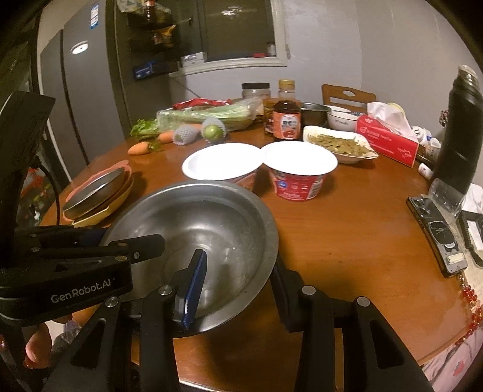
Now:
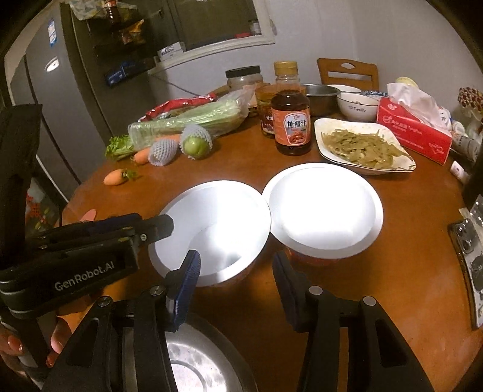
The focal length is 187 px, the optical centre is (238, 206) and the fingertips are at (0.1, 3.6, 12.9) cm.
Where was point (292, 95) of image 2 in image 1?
[289, 103]
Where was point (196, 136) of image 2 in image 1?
[215, 125]
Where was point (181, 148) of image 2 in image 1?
[202, 133]
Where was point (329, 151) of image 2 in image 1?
[311, 143]
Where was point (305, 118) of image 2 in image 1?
[296, 120]
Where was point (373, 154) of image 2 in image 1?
[345, 149]
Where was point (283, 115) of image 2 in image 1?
[280, 116]
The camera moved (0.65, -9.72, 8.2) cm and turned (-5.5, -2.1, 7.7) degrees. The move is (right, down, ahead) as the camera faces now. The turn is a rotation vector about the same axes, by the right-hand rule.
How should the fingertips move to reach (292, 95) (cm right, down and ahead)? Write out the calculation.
Same point in image 1: (289, 103)
Lens distortion: too large to triangulate
Depth by eye ≈ 22.7 cm
Right of the camera ≈ 7.9 cm
Down from the camera ≈ -16.1 cm
From the fingertips = (right, down, depth) − fingertips = (7.9, -16.1, 22.7) − (0.1, 3.6, 12.9) = (7.8, -19.7, 9.8) cm
Between the fingers? no
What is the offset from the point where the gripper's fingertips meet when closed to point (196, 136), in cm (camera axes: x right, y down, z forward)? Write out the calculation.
Same point in image 1: (215, 125)
Lens distortion: too large to triangulate
Depth by eye ≈ 30.3 cm
Right of the camera ≈ -7.3 cm
Down from the camera ≈ -12.1 cm
From the fingertips = (right, down, depth) − fingertips = (-7.3, -12.1, 30.3) − (0.1, 3.6, 12.9) = (-7.4, -15.7, 17.4) cm
Between the fingers? no
